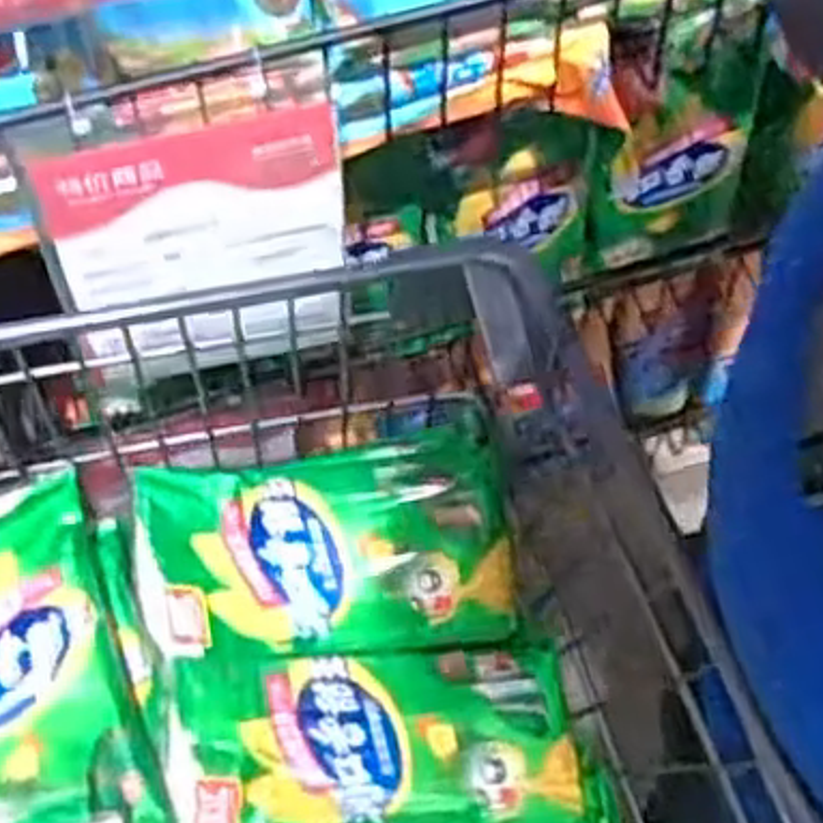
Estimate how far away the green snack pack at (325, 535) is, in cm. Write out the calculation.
Edge pixels: (134, 589), (510, 521)
Physical size ≈ 20.0 cm
Size in pixels = √((510 - 134)² + (589 - 521)²) = 382 px
Focal length ≈ 1260 px
Depth = focal length · physical size / size in pixels = 1260 · 20.0 / 382 = 66.0 cm
